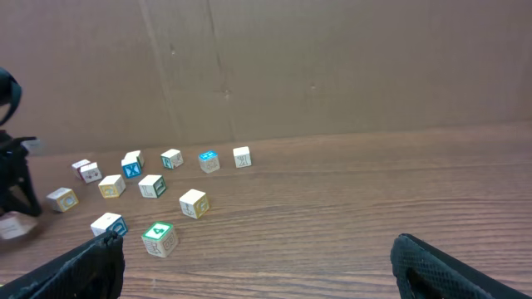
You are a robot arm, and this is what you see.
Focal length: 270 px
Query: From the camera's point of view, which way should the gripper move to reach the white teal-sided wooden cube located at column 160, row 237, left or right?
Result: Left.
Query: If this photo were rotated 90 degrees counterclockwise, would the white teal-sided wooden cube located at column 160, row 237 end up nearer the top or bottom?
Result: Bottom.
